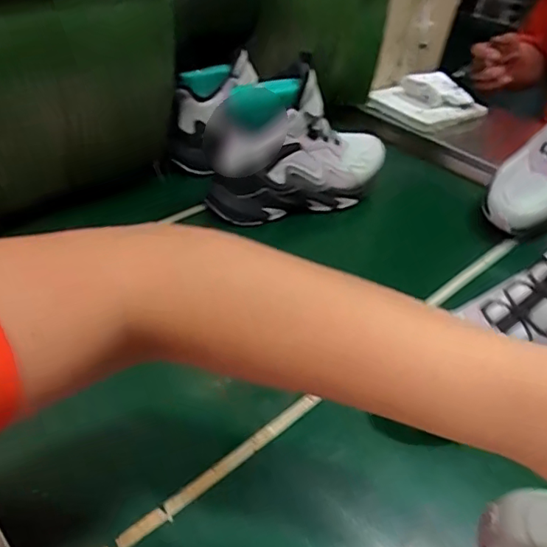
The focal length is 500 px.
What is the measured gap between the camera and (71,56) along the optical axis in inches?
21.14

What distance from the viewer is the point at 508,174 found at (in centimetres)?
73.2

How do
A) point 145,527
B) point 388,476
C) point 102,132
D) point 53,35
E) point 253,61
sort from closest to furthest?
1. point 145,527
2. point 388,476
3. point 53,35
4. point 102,132
5. point 253,61

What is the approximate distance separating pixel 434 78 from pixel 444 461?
722mm

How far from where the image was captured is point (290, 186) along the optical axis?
67.5cm

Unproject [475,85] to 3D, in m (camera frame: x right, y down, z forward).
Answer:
(0.351, -0.322, 1.015)

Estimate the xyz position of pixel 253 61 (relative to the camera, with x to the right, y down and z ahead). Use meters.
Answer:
(-0.034, -0.284, 0.757)

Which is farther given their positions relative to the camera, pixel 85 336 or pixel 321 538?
pixel 321 538

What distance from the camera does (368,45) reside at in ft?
2.892

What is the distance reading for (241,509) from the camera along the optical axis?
36.6 centimetres

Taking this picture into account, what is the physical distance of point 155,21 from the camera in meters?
0.599

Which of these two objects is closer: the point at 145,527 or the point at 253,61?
the point at 145,527

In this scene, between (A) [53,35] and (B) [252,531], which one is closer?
(B) [252,531]

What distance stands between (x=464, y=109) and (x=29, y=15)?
0.693m

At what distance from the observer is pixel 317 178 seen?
2.272 feet

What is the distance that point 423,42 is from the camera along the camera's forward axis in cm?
95.3

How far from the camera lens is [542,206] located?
2.305 ft

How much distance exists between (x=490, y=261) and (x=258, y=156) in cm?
32.8

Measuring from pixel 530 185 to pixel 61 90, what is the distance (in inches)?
22.68

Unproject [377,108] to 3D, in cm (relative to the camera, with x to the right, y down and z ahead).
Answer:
(16.9, -26.8, 94.1)

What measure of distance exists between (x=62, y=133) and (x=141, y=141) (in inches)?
4.78

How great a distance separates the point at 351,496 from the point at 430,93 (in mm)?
740

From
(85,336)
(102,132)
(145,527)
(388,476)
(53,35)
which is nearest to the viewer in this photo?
(85,336)
